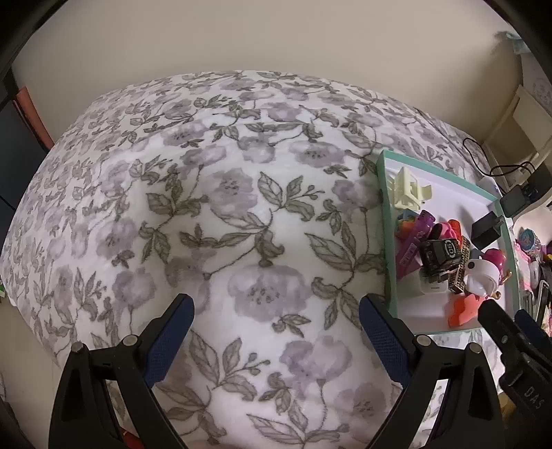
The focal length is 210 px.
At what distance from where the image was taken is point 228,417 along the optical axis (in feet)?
0.47

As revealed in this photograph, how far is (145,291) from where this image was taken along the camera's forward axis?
0.640ft

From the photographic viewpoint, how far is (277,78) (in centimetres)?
38.3

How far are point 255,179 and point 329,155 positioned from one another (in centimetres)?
11.1

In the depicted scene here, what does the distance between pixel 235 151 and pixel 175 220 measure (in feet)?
0.42

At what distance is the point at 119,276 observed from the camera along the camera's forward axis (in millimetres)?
199

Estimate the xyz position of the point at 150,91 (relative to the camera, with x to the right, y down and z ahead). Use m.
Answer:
(-0.332, -0.388, 0.391)

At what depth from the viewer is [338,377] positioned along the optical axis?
0.542 feet

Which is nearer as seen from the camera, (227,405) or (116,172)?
(227,405)

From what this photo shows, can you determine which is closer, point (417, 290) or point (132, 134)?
point (417, 290)

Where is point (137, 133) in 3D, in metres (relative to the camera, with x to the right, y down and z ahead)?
(-0.266, -0.199, 0.308)

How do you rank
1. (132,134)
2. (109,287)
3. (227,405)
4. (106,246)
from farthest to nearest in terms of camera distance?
(132,134) > (106,246) > (109,287) > (227,405)

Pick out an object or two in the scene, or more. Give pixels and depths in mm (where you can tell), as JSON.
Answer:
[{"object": "black charger block", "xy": [485, 228]}, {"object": "black toy car", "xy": [438, 250], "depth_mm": 147}, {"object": "teal-rimmed white tray", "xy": [386, 207], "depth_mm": 217}, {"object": "flowered blanket", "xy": [224, 214], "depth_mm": 235}]

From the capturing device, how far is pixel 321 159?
27.3cm

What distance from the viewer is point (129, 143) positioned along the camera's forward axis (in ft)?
0.97

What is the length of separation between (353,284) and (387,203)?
9.7cm

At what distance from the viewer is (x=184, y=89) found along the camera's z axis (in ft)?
1.23

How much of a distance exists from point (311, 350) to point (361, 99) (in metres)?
0.46
